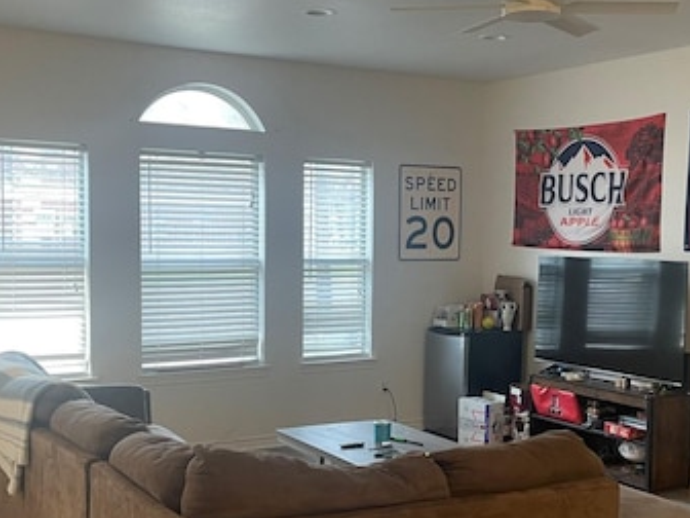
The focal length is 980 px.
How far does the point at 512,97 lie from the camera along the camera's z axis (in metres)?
7.25

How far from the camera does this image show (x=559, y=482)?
299cm

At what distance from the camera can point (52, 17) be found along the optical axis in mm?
5438

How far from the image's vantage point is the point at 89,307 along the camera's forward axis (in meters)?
6.08

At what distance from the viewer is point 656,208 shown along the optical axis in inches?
240

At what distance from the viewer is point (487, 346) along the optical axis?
274 inches

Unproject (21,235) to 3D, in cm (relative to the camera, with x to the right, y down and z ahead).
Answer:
(-191, -14, 589)

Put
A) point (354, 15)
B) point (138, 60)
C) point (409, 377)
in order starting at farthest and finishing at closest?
point (409, 377), point (138, 60), point (354, 15)

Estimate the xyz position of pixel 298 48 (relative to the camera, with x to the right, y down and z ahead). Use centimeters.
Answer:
(-28, -130, 619)

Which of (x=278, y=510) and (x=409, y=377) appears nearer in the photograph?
(x=278, y=510)

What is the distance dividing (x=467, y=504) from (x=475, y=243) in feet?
16.0

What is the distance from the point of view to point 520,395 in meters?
6.33

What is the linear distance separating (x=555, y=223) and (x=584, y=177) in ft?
1.34

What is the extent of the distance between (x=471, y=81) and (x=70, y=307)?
133 inches

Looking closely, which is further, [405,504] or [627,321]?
[627,321]

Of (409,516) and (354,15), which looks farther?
(354,15)

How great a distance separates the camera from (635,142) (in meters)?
6.22

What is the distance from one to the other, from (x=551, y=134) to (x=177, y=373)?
120 inches

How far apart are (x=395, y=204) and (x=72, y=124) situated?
2.38 metres

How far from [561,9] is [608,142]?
2912mm

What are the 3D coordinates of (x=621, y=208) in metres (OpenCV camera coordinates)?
(1.79, -0.32, 6.33)

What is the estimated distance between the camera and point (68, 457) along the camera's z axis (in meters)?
3.29

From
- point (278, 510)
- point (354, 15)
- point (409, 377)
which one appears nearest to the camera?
point (278, 510)
